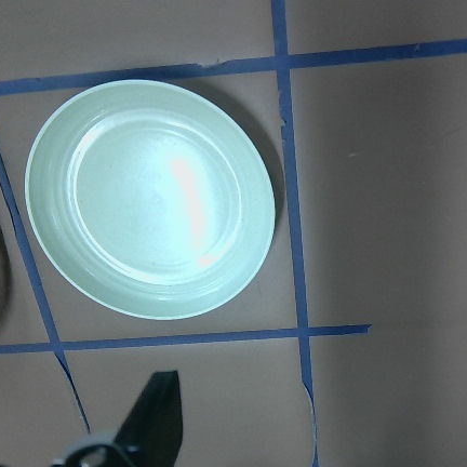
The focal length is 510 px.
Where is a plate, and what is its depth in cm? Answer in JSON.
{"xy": [148, 188], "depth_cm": 40.9}
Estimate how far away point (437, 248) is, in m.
0.431
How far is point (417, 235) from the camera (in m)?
0.426
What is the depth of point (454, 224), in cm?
42.2
